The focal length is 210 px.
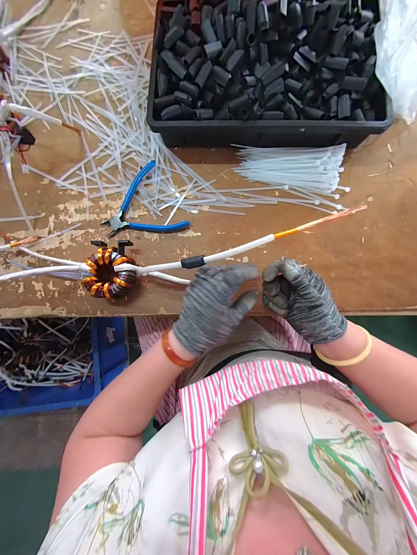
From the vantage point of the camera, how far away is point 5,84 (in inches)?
16.22

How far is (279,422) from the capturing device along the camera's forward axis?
0.217 meters

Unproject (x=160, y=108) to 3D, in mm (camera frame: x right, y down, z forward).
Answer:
(-75, -262, 321)

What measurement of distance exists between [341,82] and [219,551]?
1.854 ft

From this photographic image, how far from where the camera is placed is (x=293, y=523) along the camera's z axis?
169 millimetres

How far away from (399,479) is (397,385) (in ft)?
0.517

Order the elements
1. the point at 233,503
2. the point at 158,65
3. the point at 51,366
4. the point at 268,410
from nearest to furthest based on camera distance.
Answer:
the point at 233,503
the point at 268,410
the point at 158,65
the point at 51,366

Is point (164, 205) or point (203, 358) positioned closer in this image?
point (164, 205)

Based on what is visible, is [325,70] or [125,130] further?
[125,130]

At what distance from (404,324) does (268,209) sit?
1136 millimetres

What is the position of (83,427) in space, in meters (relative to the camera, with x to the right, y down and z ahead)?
(-0.177, 0.212, 0.293)

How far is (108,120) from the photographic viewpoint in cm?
39.4

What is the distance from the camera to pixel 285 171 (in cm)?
35.8

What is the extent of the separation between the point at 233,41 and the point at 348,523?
0.547 metres

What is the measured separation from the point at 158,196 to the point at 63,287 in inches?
9.14

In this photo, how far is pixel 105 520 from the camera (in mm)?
187

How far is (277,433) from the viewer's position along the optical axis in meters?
0.213

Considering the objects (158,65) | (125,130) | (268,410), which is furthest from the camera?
(125,130)

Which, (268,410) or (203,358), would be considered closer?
(268,410)

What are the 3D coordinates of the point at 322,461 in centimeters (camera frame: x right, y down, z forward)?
(10.0, 16.3, 18.3)

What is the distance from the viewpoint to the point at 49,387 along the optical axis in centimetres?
80.9

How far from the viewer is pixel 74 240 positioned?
373 millimetres

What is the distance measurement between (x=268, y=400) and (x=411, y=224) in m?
0.373
